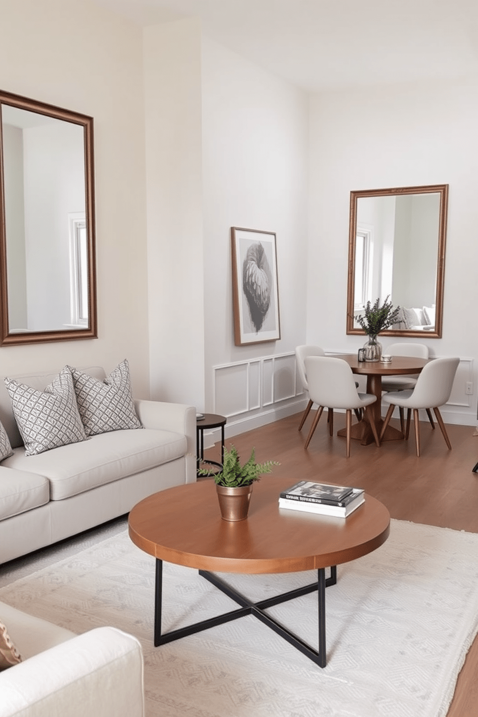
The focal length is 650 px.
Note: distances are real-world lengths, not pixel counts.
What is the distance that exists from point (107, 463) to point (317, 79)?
4668 millimetres

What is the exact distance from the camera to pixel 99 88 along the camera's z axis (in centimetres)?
468

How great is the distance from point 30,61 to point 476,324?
14.8 ft

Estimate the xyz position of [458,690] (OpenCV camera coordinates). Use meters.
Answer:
(0.72, 1.09, 2.14)

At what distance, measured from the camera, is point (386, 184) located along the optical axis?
21.8ft

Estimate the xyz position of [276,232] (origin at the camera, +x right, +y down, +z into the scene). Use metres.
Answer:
(0.37, -1.23, 6.41)

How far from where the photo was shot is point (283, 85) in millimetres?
6352

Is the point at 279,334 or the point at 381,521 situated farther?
the point at 279,334

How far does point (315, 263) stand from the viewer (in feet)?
23.4

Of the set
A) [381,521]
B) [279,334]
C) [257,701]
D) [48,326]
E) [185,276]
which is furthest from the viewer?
[279,334]

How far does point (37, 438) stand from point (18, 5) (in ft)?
8.68

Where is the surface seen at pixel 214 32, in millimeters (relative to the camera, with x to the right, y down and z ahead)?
(-194, -2553, 5105)

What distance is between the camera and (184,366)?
5273mm

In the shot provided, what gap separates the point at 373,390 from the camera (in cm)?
593

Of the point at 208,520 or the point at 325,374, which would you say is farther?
the point at 325,374

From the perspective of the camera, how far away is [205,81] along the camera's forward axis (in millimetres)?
5094

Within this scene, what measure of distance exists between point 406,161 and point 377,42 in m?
1.40

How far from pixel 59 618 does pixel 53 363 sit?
7.10 feet

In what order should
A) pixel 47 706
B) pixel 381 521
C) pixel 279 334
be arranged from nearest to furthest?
pixel 47 706 < pixel 381 521 < pixel 279 334

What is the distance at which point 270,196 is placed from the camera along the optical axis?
624 centimetres

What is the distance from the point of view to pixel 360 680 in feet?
7.13

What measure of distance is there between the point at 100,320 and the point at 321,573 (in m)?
3.05
